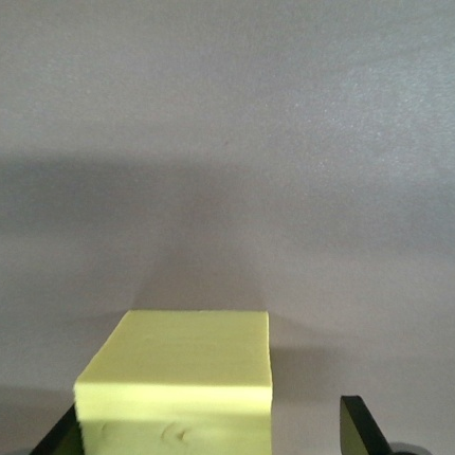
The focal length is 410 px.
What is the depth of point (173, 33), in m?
0.153
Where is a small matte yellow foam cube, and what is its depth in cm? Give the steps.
Location: (175, 394)
Edge pixels: (76, 409), (270, 409)
Apparent span = 270 - 76 = 194 px
Real span ~ 5.9 cm
Distance from the camera = focal length * real span / apparent span = 410 * 5.9 / 194 = 12.5 cm
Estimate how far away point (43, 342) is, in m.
0.186
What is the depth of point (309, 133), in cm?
16.2
